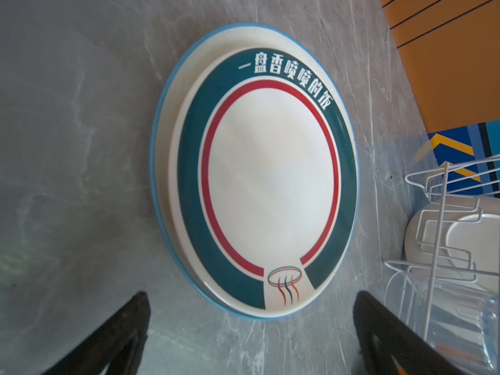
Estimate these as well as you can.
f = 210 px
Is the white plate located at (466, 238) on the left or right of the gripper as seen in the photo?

Right.

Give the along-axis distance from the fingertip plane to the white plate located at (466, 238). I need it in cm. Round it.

Approx. 16 cm.

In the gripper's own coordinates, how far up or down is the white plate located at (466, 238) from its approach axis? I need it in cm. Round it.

Down 10 cm.

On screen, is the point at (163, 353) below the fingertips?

Yes.

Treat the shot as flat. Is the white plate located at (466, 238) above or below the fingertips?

Above.

